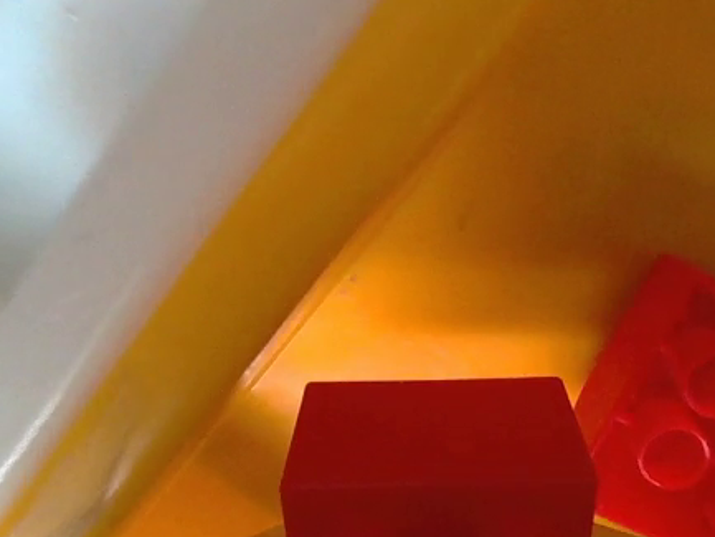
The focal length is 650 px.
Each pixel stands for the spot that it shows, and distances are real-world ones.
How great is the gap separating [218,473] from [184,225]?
57 mm

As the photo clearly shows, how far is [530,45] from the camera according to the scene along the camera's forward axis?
11.9 cm

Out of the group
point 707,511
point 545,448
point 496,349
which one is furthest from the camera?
point 496,349

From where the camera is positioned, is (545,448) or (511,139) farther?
(511,139)

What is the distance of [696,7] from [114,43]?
0.361 feet

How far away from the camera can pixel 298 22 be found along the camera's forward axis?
12.6 cm

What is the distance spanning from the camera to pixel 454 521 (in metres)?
0.062

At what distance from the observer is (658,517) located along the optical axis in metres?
0.111

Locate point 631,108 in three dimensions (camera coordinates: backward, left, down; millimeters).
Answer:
(-119, -52, -31)

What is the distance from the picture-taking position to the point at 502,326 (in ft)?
0.432

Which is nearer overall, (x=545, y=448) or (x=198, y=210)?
(x=545, y=448)

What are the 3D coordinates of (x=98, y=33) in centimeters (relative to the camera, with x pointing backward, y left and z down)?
(-13.3, 5.0, -4.5)

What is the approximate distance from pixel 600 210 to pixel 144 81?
9.3 centimetres

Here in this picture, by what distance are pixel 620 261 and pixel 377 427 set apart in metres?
0.077

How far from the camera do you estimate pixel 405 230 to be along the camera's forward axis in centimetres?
13.0

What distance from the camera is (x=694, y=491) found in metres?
0.110

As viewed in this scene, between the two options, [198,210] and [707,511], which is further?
[198,210]

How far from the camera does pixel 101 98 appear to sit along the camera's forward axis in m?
0.136

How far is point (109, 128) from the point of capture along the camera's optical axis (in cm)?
13.7

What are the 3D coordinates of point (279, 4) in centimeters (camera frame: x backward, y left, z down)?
(-12.6, 1.4, -4.9)

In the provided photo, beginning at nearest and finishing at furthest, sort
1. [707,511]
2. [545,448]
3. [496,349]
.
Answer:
[545,448]
[707,511]
[496,349]

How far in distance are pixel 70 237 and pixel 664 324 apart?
4.81 inches

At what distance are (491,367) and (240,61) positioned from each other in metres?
0.079
